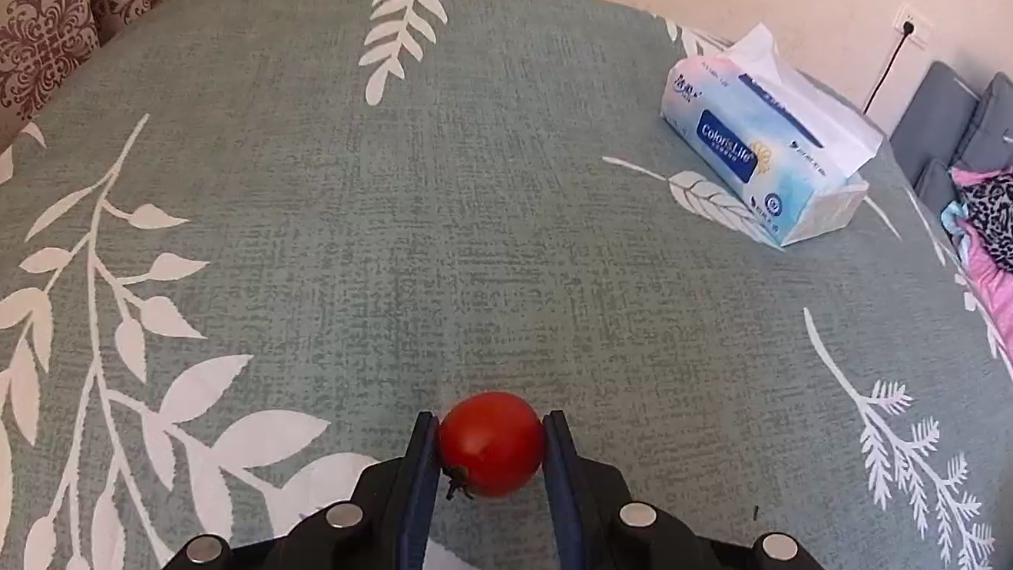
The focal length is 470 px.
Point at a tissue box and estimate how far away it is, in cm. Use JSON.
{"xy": [800, 184], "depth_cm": 19.9}
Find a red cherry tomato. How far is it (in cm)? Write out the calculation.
Pixel: (493, 441)
Edges: (483, 393), (501, 496)
Size in the image = sqrt((501 - 483)^2 + (496 - 393)^2) = 105 px
Real size: about 2.7 cm
Depth = focal length * real size / size in the image = 470 * 2.7 / 105 = 12.1 cm
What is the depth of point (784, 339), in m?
0.189
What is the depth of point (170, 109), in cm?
21.3
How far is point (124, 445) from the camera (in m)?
0.117
